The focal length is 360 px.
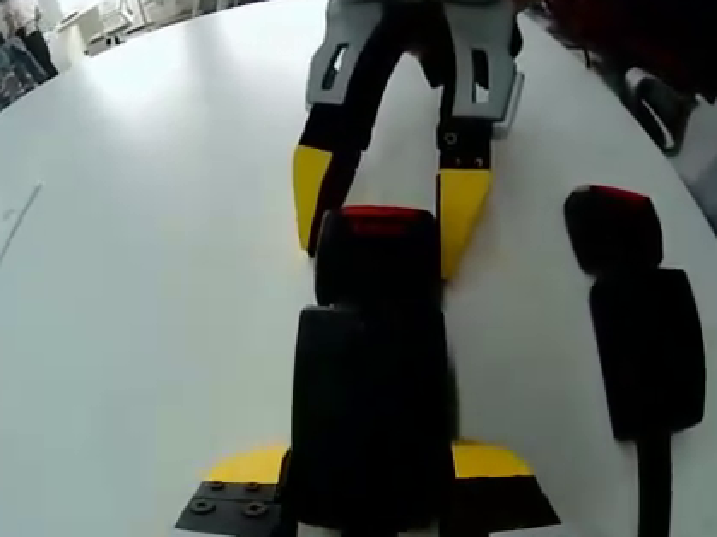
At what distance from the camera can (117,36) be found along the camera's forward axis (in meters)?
2.462

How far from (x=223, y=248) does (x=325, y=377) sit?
0.345 ft

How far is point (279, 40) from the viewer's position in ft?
1.113

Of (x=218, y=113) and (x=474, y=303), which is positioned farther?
(x=218, y=113)

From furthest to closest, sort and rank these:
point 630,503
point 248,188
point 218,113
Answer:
point 218,113, point 248,188, point 630,503

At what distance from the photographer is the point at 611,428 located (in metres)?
0.115

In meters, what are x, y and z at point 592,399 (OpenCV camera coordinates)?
(0.100, 0.056, 0.124)

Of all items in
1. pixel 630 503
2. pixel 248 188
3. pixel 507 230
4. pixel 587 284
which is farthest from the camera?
pixel 248 188

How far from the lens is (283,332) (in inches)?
5.97

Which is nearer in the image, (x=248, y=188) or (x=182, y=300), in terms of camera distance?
(x=182, y=300)

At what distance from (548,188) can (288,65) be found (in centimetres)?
25.0

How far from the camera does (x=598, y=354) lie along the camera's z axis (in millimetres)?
134

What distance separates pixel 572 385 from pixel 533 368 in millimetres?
20

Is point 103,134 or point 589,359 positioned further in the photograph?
point 103,134

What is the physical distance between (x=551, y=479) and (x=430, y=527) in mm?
51

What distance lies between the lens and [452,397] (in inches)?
5.19

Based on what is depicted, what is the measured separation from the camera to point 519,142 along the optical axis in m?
0.214

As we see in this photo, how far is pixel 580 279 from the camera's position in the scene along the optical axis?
156mm

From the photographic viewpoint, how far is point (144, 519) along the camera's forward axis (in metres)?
0.105

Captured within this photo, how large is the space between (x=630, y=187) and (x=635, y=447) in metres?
0.169

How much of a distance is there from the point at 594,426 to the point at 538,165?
0.515 ft

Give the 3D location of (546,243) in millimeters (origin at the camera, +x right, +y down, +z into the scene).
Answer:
(97, -13, 169)

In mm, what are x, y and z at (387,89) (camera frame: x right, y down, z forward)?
(22, -138, 256)
